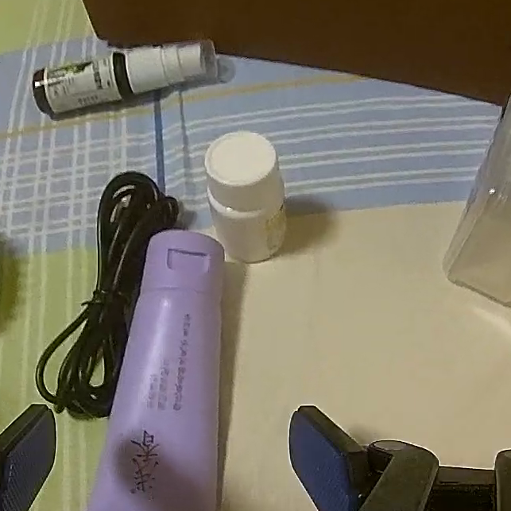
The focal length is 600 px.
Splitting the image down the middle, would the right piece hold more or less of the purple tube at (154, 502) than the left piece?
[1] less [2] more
[1]
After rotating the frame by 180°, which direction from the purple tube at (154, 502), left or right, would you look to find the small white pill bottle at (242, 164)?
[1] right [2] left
[2]
